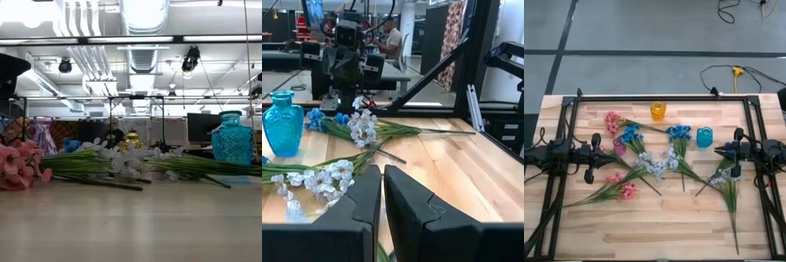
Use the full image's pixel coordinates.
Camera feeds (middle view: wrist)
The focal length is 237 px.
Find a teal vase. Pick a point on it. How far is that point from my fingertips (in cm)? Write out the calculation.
Where the fingertips would meet: at (382, 174), depth ~ 11.0 cm
Teal vase: at (283, 134), depth ~ 45.6 cm
Ahead = object depth - fingertip depth = 45.6 - 11.0 = 34.6 cm
Right of the fingertips ~ -16.0 cm
Down from the fingertips ~ -1.7 cm
Distance = sqrt(ahead**2 + right**2 + down**2) = sqrt(34.6**2 + (-16.0)**2 + (-1.7)**2) = 38.2 cm
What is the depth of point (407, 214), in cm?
6.9
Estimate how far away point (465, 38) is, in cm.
65.5
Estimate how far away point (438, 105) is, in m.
0.837
